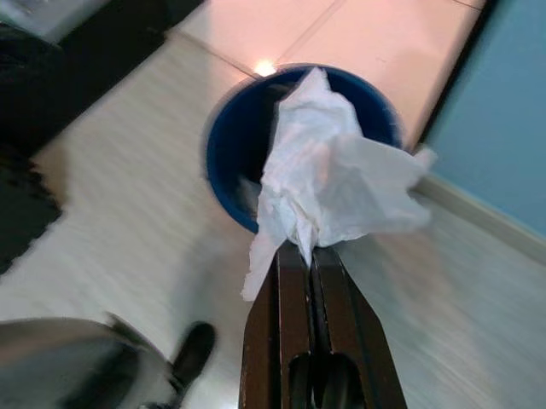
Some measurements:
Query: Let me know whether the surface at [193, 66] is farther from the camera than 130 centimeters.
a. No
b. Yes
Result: a
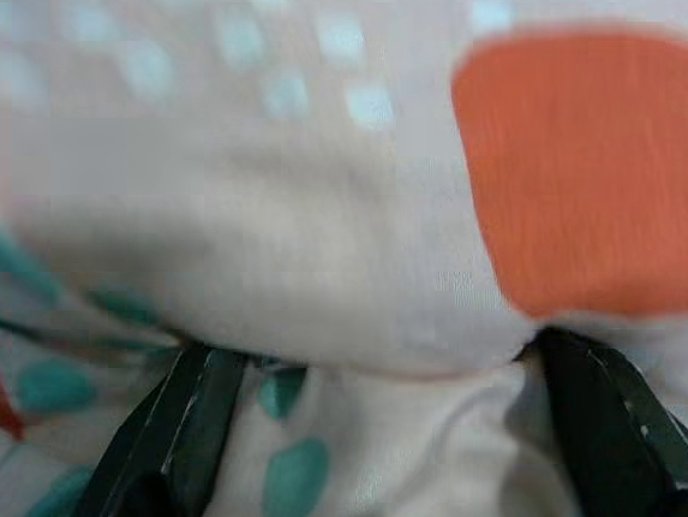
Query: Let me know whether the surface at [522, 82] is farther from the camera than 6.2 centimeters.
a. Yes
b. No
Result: a
